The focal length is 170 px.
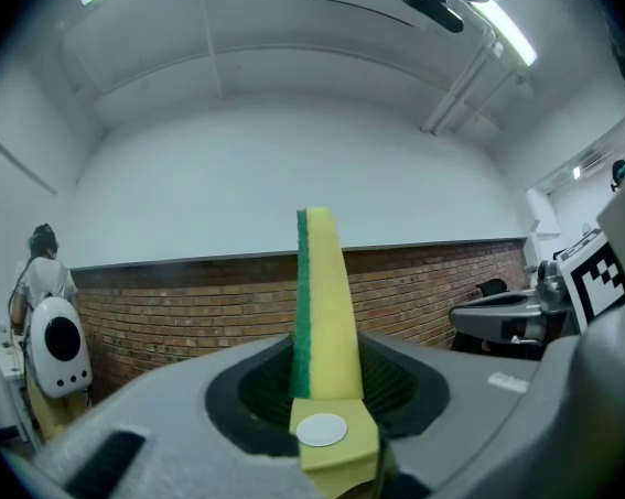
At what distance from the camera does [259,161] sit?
99.3 centimetres

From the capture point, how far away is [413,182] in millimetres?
1128

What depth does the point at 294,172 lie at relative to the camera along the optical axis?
997 millimetres

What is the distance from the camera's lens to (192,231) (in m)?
0.807

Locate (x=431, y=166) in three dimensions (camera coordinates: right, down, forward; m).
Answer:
(1.080, -0.768, 1.236)

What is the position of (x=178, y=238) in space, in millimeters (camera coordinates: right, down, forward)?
(-745, -65, 785)

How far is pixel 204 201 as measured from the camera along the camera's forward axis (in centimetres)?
86.9

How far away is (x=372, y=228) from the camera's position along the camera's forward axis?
0.946 metres

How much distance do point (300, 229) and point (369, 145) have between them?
4.607 ft

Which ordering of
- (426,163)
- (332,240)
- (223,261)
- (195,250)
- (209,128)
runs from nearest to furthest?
(332,240)
(195,250)
(223,261)
(209,128)
(426,163)

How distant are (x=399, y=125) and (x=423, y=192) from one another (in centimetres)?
87.8

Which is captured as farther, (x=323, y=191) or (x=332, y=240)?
(x=323, y=191)

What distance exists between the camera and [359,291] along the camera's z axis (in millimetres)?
961

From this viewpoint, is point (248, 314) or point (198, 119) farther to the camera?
point (198, 119)

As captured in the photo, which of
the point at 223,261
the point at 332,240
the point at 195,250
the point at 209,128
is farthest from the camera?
the point at 209,128

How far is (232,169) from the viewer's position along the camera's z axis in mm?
954

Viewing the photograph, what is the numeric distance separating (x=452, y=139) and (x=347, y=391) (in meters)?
2.756

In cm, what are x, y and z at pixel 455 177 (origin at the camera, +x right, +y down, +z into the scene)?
(141.6, -72.8, 126.8)

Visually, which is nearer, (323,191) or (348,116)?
(323,191)

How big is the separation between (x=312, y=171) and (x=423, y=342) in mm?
1360

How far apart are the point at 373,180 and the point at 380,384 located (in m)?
1.207

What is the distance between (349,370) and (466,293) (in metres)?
1.626

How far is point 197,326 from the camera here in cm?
78.6
